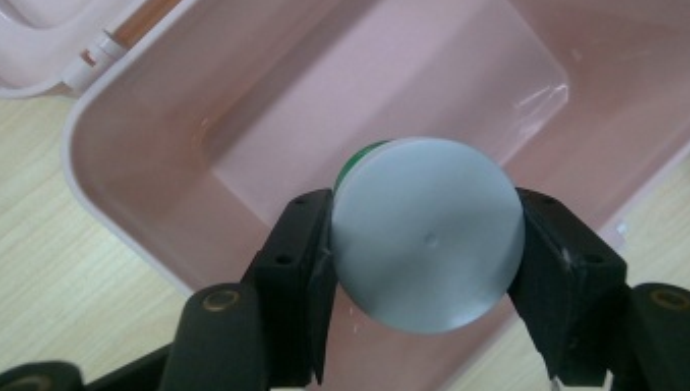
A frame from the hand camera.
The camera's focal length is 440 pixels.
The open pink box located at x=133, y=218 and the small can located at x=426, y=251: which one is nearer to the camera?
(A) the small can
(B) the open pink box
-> (A) the small can
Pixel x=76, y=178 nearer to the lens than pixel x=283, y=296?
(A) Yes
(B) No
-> (B) No
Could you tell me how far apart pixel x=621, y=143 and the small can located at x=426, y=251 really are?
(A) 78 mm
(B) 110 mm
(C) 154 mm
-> (C) 154 mm
